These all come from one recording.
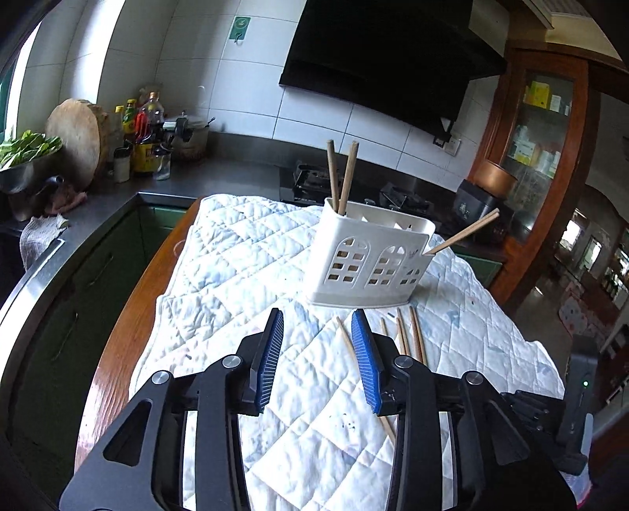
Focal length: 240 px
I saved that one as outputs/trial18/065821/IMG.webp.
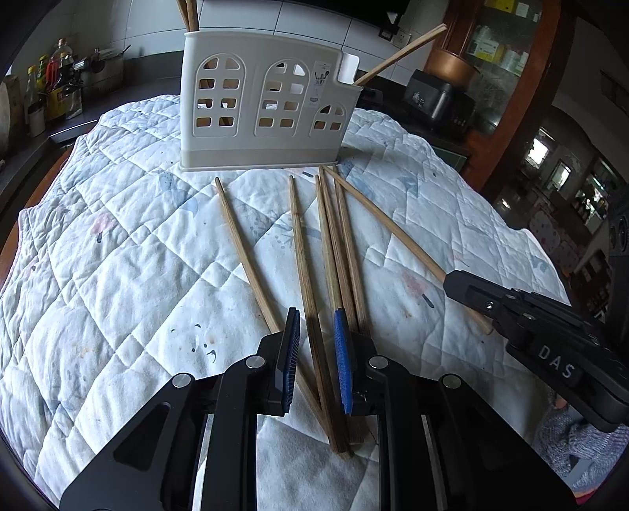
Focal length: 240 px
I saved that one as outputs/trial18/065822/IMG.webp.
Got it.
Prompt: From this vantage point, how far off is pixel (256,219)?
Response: 7.5 inches

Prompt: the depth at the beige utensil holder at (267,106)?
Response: 7.7 inches

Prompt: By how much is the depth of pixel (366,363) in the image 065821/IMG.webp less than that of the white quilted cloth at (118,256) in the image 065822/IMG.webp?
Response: 1.9 inches

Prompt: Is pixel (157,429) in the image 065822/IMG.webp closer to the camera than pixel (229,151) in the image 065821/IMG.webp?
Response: yes

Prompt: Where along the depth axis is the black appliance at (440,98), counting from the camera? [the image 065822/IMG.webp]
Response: 29.1 inches

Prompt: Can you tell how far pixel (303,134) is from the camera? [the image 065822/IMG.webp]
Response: 9.4 inches

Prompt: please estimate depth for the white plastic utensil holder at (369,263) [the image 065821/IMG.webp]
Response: 12.8 inches

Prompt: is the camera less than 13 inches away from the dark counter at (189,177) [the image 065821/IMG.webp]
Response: no

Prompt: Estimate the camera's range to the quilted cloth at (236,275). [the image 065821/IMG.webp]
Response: 14.3 inches

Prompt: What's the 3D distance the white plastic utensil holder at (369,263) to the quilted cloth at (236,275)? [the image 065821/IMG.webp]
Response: 8.0 inches

